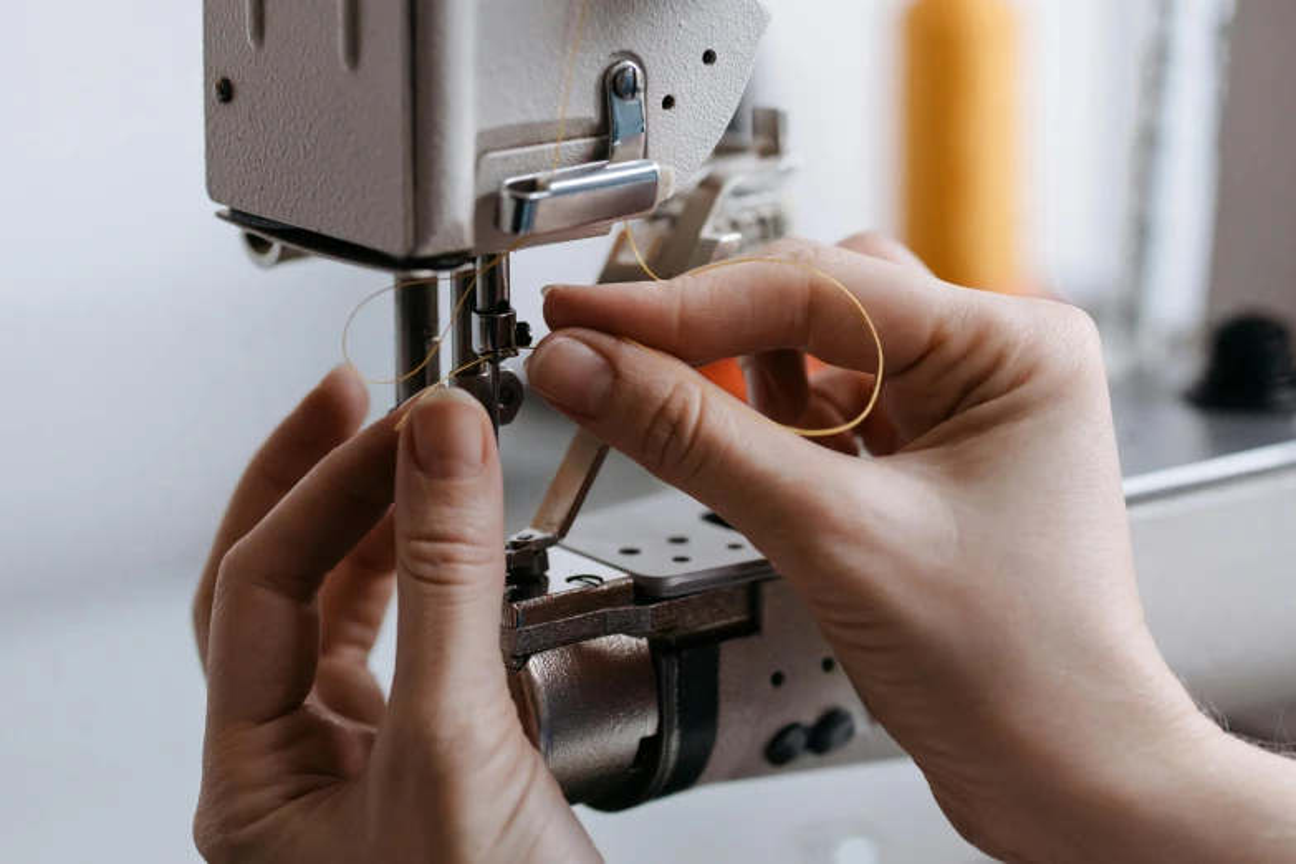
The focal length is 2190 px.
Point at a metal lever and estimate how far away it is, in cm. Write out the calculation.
Position in the image: (593, 179)
Opposite edges: (513, 235), (646, 118)
Size in the image = √((646 - 513)² + (235 - 118)²) = 177 px
True size ≈ 3.8 cm
Distance = focal length × true size / size in the image = 2190 × 3.8 / 177 = 47.0 cm
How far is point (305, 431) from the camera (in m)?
0.614
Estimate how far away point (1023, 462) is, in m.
0.496
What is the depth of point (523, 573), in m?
0.533
